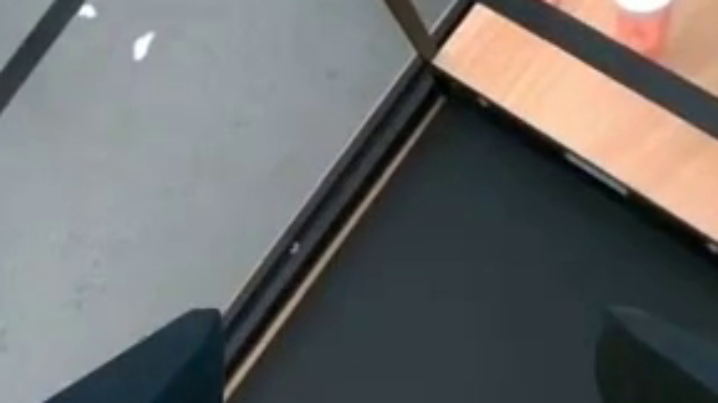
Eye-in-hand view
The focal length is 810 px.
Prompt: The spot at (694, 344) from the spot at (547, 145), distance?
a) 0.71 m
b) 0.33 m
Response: b

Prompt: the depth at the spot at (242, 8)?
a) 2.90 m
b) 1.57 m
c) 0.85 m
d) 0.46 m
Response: b

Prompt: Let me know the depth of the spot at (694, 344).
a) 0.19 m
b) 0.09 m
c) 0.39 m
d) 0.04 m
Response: b

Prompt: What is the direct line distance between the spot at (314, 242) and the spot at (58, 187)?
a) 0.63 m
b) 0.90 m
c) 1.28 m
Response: c

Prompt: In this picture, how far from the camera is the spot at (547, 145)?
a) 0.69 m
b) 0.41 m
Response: b

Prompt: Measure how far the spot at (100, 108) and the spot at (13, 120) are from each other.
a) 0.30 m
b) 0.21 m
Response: b

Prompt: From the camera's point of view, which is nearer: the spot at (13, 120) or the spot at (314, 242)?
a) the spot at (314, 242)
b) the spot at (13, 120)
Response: a

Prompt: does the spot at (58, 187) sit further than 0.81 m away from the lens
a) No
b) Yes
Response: b

